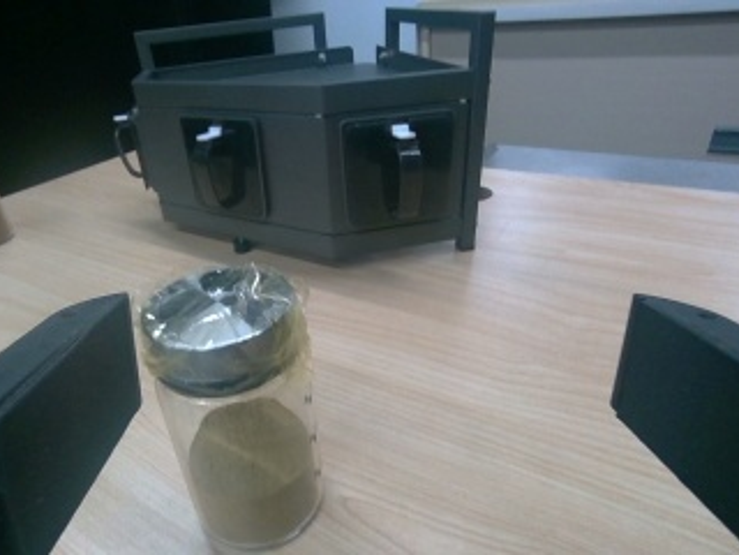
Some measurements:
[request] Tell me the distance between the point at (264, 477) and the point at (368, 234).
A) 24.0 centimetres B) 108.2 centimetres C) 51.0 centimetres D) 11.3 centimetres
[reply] A)
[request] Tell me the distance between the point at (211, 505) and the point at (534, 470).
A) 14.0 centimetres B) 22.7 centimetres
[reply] A)
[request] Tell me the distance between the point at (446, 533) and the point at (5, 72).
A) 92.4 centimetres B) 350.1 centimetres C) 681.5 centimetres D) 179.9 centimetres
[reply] A)
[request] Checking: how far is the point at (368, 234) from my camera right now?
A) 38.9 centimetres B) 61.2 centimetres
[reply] A)
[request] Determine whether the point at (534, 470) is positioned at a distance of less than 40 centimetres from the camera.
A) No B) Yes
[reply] B)
